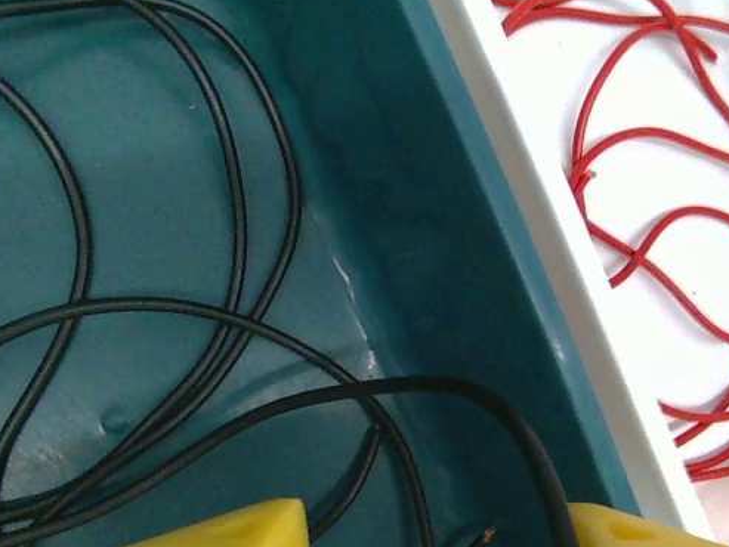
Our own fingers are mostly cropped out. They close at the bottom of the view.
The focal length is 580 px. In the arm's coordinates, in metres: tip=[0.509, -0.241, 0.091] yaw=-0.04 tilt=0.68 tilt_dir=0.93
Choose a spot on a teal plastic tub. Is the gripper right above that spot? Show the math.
Teal plastic tub: at (416, 275)
Going straight down, the gripper lands at: (329, 469)
Gap right in the image ≈ 0.013 m
Gap up in the image ≈ 0.048 m
Image right, in the arm's axes = (cos(yaw), sin(yaw)) = (cos(-0.04), sin(-0.04)) = (0.999, -0.040)
Image up, in the arm's axes = (-sin(yaw), cos(yaw)) = (0.040, 0.999)
Move = gap right × image right + gap up × image up = 0.013 × (0.999, -0.040) + 0.048 × (0.040, 0.999) = (0.015, 0.047) m
New position = tip + move = (0.509, -0.241) + (0.015, 0.047) = (0.524, -0.194) m
Length of the move = √(0.015² + 0.047²) = 0.049 m
Lined up (within 0.02 m)? 0.049 ≥ 0.02, so no
